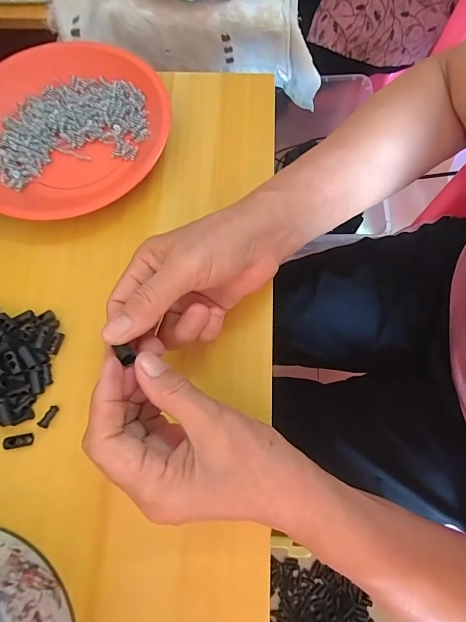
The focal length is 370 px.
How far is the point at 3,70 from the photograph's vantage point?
0.381 m

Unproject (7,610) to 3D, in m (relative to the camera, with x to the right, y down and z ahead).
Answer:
(-0.123, 0.166, 0.232)

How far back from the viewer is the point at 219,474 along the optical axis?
7.81 inches

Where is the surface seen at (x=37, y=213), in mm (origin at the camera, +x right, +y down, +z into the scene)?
(-162, -84, 327)

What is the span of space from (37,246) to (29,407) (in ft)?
0.456

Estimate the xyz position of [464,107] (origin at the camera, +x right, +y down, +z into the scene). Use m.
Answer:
(0.182, -0.159, 0.258)

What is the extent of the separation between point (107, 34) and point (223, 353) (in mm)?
441

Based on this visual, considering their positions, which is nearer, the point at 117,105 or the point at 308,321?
the point at 117,105

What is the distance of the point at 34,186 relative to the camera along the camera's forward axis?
359mm

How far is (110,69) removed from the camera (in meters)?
0.370

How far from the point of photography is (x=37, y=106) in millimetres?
378

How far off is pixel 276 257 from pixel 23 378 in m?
0.219

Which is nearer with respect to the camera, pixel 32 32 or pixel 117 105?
pixel 117 105

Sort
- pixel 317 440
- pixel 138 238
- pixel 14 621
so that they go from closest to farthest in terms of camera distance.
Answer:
1. pixel 14 621
2. pixel 138 238
3. pixel 317 440

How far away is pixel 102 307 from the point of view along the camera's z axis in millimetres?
328

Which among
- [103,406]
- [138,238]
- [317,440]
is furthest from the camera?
[317,440]

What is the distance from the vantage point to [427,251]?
44.6 cm

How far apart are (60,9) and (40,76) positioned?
150 mm

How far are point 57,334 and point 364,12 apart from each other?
2.034ft

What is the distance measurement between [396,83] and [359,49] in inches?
14.14

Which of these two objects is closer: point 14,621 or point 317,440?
point 14,621

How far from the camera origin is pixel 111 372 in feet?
0.706

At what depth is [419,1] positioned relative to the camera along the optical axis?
494mm
